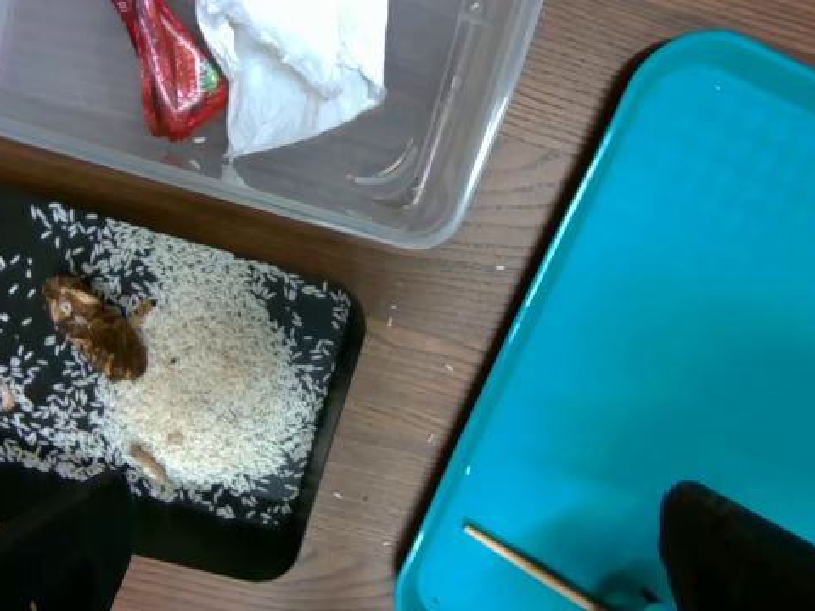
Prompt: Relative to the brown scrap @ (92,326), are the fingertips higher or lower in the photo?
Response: The fingertips are lower in the photo.

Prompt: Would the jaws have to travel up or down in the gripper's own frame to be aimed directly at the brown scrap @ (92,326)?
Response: Move down.

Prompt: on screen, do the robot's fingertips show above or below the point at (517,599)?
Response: In the image, the robot's fingertips are above the point at (517,599).

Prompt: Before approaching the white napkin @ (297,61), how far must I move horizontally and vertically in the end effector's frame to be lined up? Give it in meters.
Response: You'd move 0.050m to the left and 0.062m up.

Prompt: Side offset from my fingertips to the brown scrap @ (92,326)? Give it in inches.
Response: 6.7in to the left, approximately.

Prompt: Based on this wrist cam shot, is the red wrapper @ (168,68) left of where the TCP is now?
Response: Yes

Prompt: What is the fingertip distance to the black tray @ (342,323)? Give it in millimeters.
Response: About 237mm from the black tray @ (342,323).

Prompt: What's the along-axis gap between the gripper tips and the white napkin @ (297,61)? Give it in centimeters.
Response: About 22.1cm, forward only.

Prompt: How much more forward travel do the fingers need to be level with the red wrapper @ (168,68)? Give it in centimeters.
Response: About 22.5cm along the axis.

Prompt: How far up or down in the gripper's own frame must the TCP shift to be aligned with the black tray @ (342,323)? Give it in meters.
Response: Move 0.081m down.

